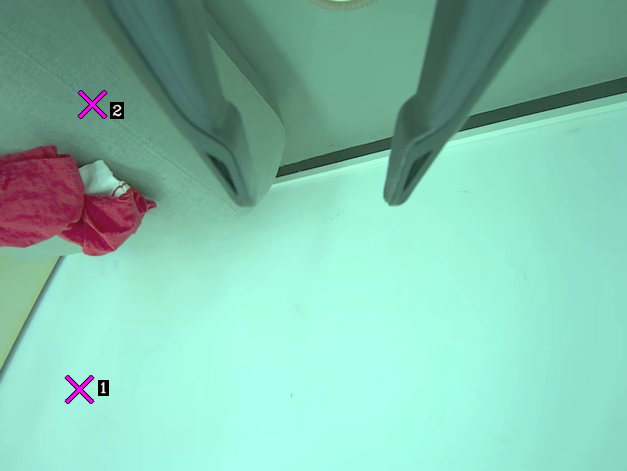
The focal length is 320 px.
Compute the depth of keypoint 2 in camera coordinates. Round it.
39 centimeters
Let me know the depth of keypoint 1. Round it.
97 centimeters
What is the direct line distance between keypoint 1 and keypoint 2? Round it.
95 centimeters
